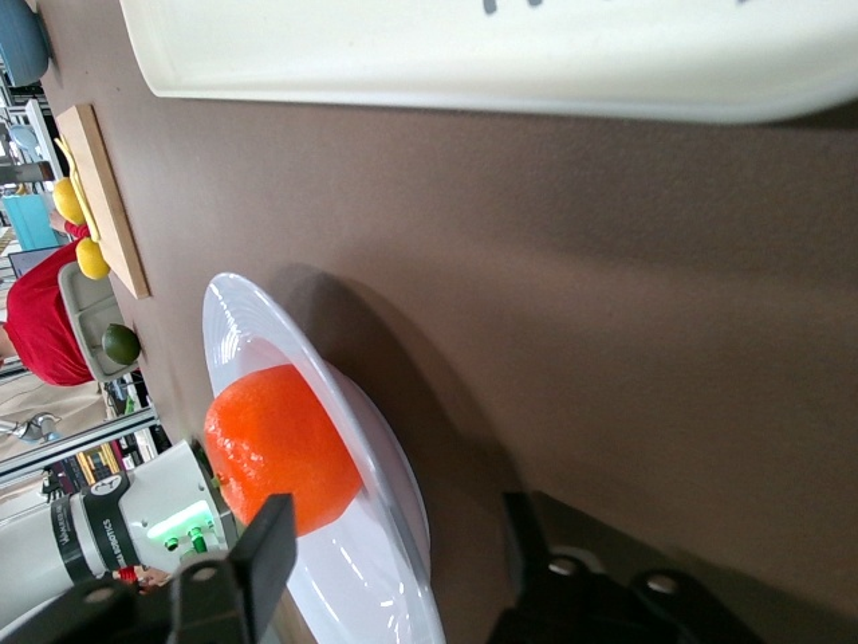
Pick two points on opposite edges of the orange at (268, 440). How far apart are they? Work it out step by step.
Physical size ≈ 6.7 cm
Edges: (237, 382), (315, 529)
Size in the image = sqrt((315 - 237)^2 + (529 - 382)^2) = 166 px
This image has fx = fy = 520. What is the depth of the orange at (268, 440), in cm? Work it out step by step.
Distance from the camera = focal length * physical size / size in the image = 520 * 6.7 / 166 = 21.0 cm
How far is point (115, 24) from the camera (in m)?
0.390
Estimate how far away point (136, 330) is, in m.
1.021
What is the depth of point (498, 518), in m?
0.169
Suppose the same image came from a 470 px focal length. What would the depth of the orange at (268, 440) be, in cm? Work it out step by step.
Distance from the camera = focal length * physical size / size in the image = 470 * 6.7 / 166 = 19.0 cm
